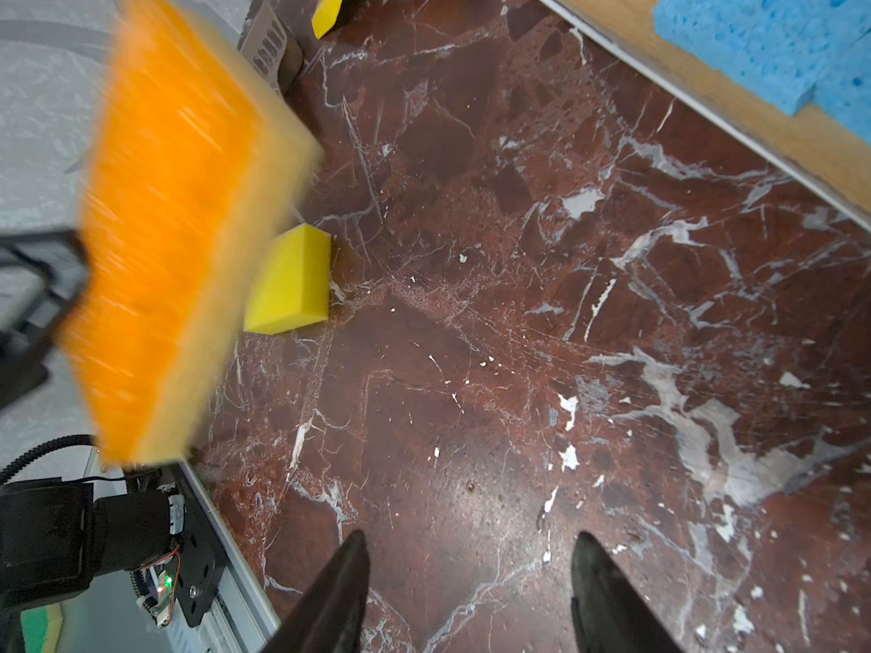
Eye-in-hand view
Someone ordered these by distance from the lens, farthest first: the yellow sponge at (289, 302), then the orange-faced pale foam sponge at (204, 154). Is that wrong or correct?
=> Correct.
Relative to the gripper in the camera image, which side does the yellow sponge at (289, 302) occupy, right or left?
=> Left.
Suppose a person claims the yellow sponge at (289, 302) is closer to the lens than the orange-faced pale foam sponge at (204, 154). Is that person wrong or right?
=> Wrong.
